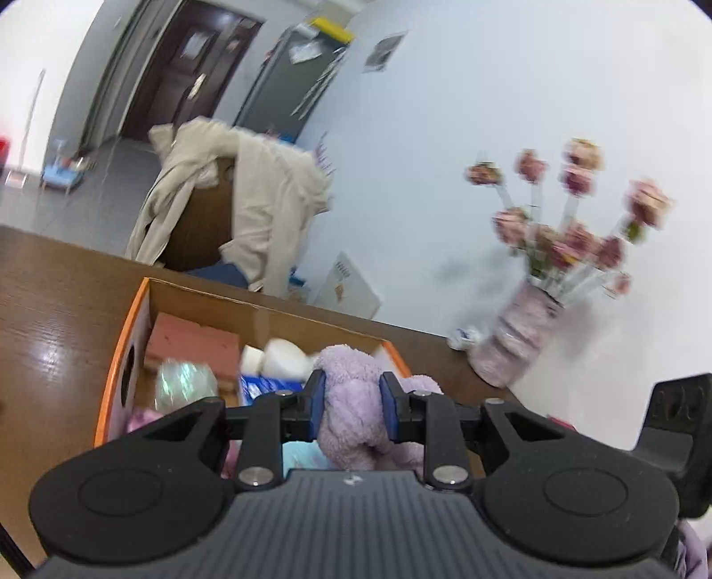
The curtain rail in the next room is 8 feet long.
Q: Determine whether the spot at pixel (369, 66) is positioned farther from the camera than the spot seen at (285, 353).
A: yes
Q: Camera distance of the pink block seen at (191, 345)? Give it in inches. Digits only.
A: 12.1
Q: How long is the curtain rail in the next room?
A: 8 feet
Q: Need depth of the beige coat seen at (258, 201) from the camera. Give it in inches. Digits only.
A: 35.6
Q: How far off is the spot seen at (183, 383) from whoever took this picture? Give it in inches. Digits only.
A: 9.7
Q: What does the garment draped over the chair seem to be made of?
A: Fabric
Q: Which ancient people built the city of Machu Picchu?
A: The Inca
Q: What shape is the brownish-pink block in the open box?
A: It is a rectangular block, like a brick.
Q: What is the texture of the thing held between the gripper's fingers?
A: It looks soft and bumpy, with a crumpled, fluffy surface.
